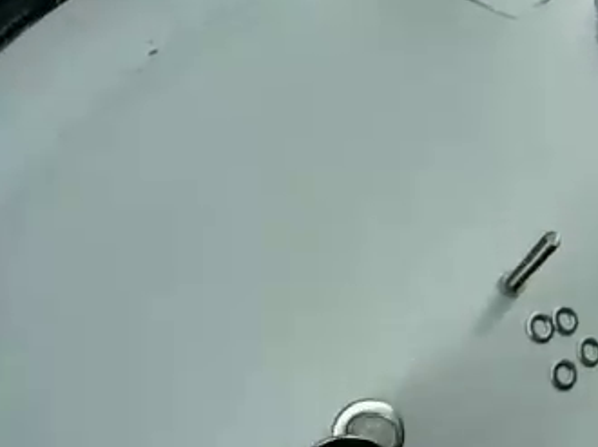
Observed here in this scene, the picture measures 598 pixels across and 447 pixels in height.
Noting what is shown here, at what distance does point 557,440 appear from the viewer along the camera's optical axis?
155mm

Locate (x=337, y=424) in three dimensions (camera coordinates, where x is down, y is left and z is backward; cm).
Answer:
(10.4, -1.9, -17.9)

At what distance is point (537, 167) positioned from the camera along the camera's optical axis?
0.255 m

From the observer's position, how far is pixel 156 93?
0.354m

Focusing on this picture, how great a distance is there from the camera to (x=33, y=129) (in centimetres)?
37.8

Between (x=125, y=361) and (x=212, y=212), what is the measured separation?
115mm

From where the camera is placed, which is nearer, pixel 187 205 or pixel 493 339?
pixel 493 339

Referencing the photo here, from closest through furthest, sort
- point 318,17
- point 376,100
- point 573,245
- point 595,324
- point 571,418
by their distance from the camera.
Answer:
point 571,418 < point 595,324 < point 573,245 < point 376,100 < point 318,17

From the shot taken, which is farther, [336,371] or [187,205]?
[187,205]

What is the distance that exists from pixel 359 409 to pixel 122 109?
34.8cm

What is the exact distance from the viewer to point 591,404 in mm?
161

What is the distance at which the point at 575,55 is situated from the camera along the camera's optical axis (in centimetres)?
34.5

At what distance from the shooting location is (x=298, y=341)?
0.209 m

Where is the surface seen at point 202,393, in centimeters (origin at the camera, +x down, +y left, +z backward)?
(9.5, 5.8, -20.0)

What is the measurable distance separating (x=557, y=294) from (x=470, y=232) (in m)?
0.071

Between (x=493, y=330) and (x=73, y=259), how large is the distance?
301 millimetres

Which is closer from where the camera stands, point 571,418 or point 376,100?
point 571,418

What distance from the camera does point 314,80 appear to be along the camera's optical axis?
1.075 feet

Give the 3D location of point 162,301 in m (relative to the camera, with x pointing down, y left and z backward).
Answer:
(0.047, 0.089, -0.233)

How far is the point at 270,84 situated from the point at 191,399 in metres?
0.264

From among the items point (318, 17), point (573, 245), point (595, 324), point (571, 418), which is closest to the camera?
point (571, 418)

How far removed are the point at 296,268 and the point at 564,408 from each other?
18.6cm

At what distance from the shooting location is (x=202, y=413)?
193 millimetres
